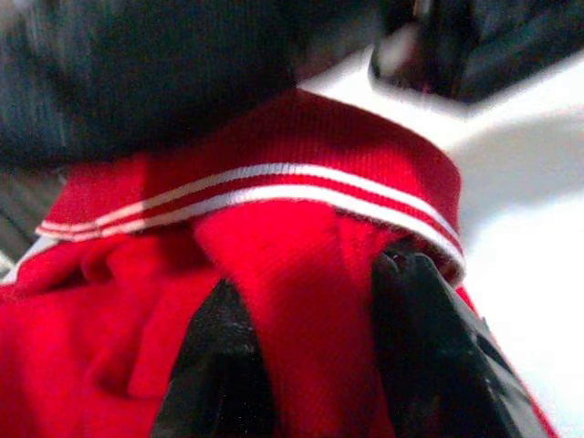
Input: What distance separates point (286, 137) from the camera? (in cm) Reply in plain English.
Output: The estimated depth of point (286, 137) from the camera is 8.1 centimetres.
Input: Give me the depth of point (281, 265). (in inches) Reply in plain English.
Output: The distance between the lens and point (281, 265) is 2.7 inches.
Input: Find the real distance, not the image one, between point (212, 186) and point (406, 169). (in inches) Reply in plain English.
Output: Point (212, 186) and point (406, 169) are 1.8 inches apart.
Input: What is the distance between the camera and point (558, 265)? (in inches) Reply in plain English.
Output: The distance between the lens and point (558, 265) is 6.0 inches.
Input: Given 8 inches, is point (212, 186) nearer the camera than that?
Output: Yes.
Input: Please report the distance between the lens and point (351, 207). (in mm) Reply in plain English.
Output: In this image, the depth of point (351, 207) is roughly 77 millimetres.
